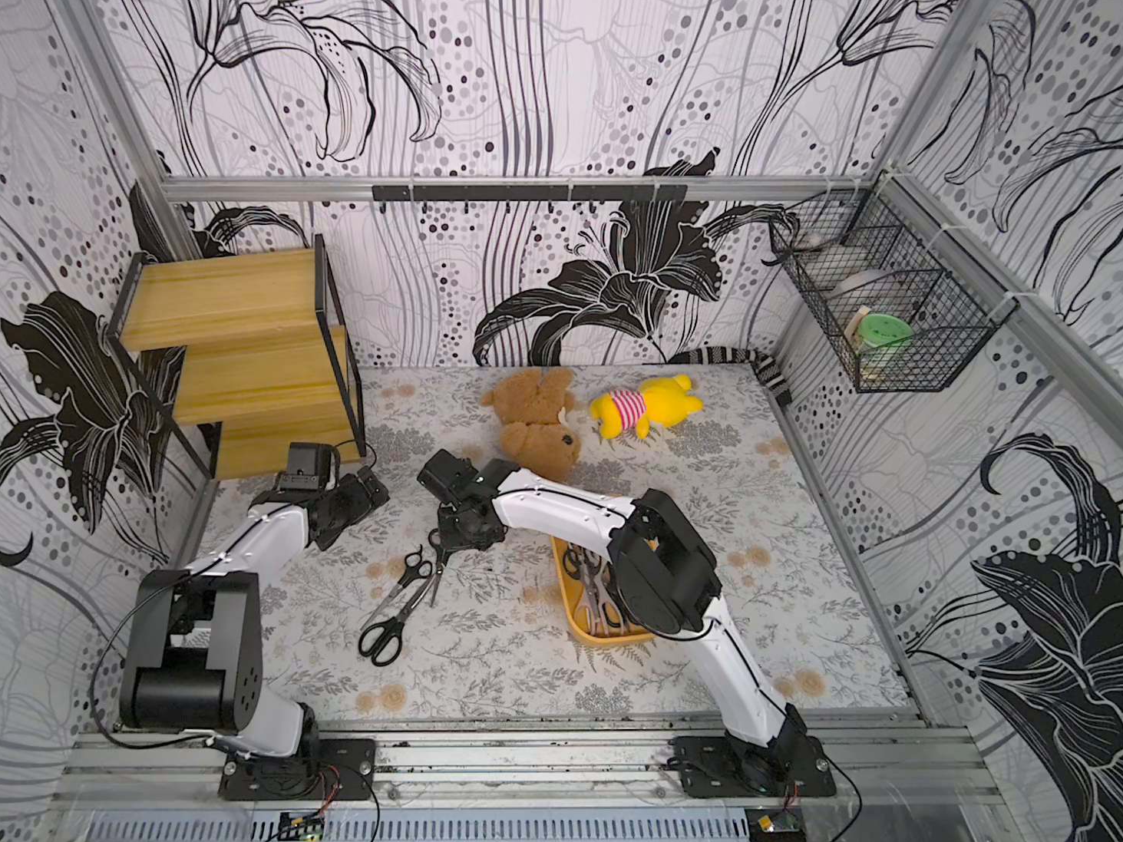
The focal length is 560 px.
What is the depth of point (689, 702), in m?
0.80
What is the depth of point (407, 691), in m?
0.82
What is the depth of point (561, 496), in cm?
64.5
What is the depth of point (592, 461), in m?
1.08
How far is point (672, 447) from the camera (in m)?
1.10
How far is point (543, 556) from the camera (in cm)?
95.6
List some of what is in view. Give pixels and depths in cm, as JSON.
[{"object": "wooden shelf black frame", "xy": [267, 383], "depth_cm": 98.8}, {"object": "yellow plush toy", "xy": [613, 413], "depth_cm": 107.3}]
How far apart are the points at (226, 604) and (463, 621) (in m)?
0.49
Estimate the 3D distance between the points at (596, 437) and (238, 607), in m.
0.79
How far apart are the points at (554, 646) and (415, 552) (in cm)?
27.5
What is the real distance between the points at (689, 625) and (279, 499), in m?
0.48
